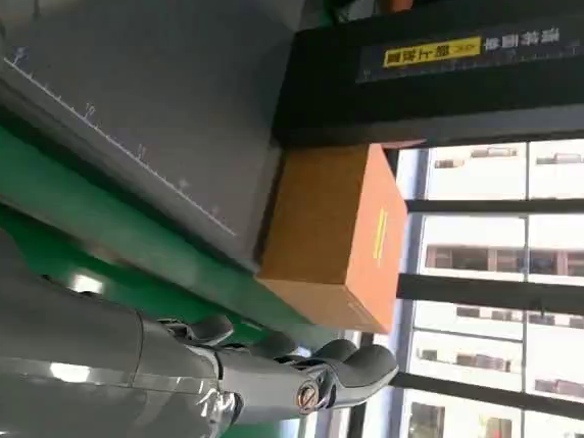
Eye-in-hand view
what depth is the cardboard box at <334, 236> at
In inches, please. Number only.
19.2
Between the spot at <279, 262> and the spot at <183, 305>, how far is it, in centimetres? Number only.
11.4
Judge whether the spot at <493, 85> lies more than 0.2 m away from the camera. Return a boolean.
True
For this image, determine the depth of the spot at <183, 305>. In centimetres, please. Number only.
44.4
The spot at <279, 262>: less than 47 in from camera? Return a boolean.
True
